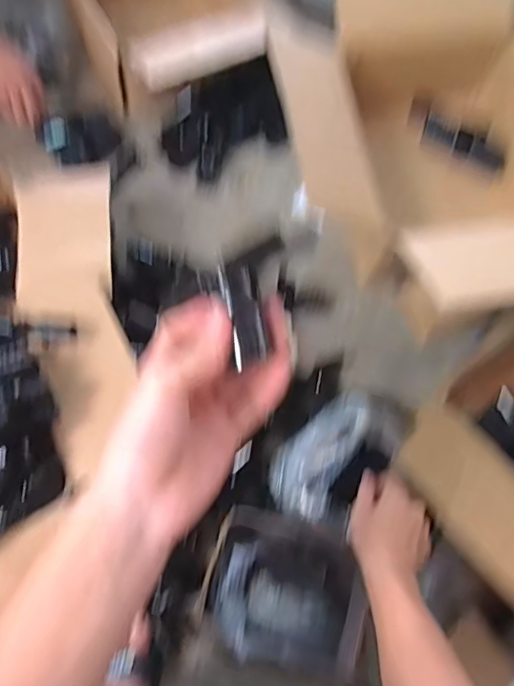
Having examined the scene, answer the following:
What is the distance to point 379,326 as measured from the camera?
0.93 metres

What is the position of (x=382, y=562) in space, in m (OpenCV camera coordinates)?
(0.129, 0.228, 0.545)

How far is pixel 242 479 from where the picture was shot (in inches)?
28.86

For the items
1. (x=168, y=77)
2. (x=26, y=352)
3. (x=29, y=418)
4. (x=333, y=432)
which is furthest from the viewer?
(x=168, y=77)

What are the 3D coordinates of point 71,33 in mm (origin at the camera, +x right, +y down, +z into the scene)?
(-379, -626, 1118)

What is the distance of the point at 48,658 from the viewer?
0.846ft

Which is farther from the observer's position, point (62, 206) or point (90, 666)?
point (62, 206)

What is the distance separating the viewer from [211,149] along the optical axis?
1.01 meters

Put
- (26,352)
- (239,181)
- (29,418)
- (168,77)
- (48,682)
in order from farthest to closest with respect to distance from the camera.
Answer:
(239,181) → (168,77) → (26,352) → (29,418) → (48,682)

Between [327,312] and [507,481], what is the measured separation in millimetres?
388

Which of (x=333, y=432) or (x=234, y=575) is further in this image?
(x=333, y=432)

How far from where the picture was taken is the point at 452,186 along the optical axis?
912 millimetres

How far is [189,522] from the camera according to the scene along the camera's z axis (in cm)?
30.3

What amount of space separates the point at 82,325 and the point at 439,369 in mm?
596

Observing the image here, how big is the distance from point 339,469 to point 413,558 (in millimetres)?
161

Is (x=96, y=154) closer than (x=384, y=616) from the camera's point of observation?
No

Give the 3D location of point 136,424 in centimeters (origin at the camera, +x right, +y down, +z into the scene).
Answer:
(-6.7, 4.6, 29.1)

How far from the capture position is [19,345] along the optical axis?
2.212 feet

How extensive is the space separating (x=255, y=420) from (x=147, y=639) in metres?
0.49

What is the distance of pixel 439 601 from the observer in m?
0.72

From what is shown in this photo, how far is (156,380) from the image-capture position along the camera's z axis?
300mm

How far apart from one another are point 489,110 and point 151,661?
96.5 centimetres

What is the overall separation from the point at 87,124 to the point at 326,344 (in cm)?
64.2
